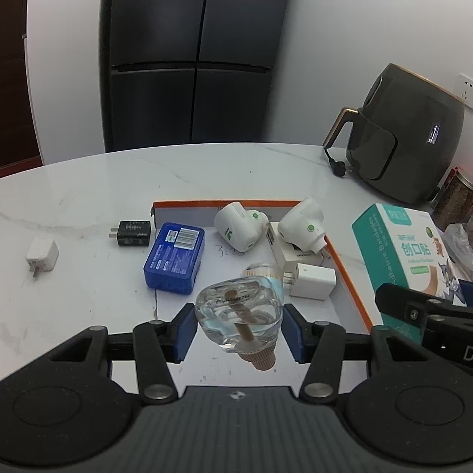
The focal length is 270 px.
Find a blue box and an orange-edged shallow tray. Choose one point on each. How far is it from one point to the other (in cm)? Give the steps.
Blue box: at (173, 262), depth ≈ 30.7 cm
Orange-edged shallow tray: at (349, 287), depth ≈ 30.9 cm
Difference in the image plane ≈ 21.2 cm
Depth difference = 30.9 - 30.7 = 0.2 cm
Straight-line distance = sqrt(difference in the image plane^2 + depth difference^2) = sqrt(21.2^2 + 0.2^2) = 21.2 cm
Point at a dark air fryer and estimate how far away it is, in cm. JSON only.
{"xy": [404, 138], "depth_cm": 45.5}
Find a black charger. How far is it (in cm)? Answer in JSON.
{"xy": [131, 233], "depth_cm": 34.9}
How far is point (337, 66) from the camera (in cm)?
86.8
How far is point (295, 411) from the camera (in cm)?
5.3
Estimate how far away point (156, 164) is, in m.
0.514
